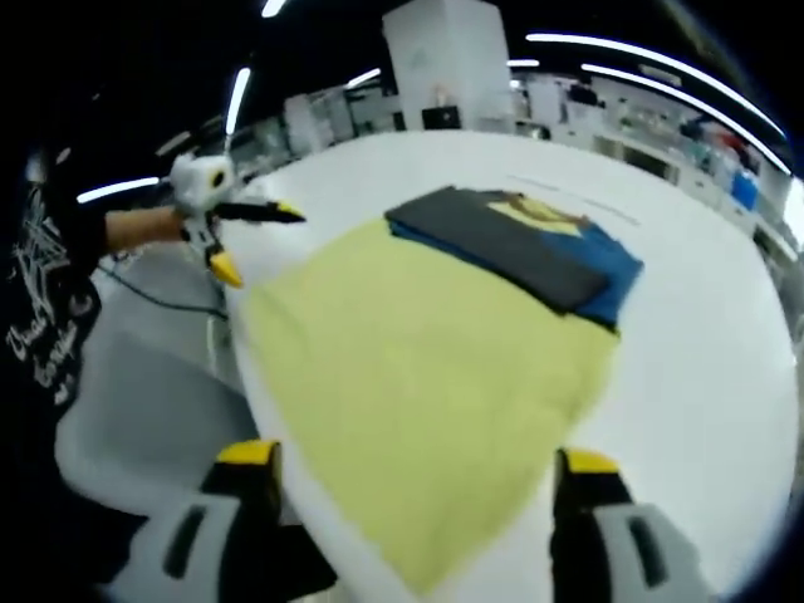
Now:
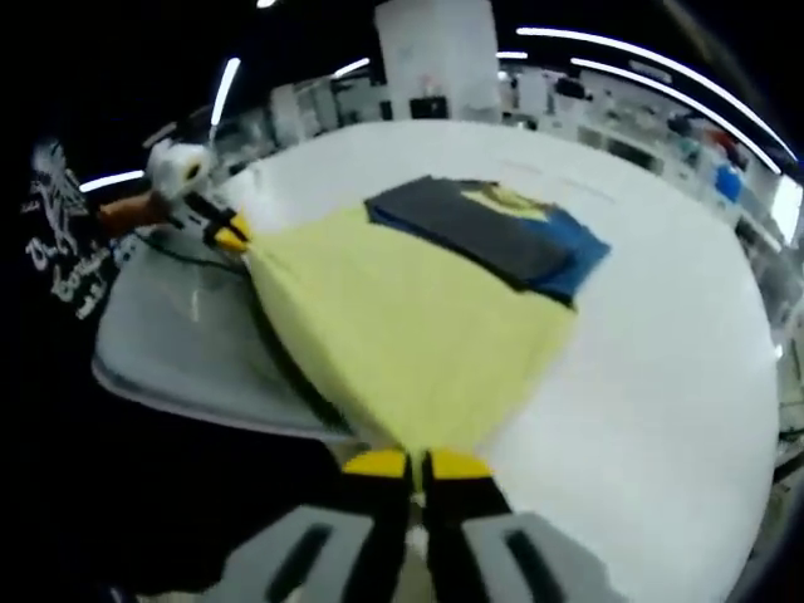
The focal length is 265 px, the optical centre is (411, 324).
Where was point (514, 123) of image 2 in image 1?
[528, 133]
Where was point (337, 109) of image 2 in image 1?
[351, 120]
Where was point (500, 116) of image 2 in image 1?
[513, 125]
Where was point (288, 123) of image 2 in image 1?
[302, 133]
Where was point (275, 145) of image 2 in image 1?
[290, 155]
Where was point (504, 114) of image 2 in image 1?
[517, 124]
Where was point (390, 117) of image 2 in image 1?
[403, 128]
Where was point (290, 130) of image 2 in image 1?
[305, 140]
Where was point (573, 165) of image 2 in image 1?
[592, 178]
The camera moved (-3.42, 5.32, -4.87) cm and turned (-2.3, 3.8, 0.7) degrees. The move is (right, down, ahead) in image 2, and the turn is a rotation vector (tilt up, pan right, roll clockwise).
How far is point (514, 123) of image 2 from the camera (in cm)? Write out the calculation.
In image 1: (528, 133)
Lens distortion: too large to triangulate
Depth by eye ≈ 218.4 cm
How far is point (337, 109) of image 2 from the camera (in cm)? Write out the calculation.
In image 1: (351, 120)
Lens distortion: too large to triangulate
Depth by eye ≈ 382.1 cm
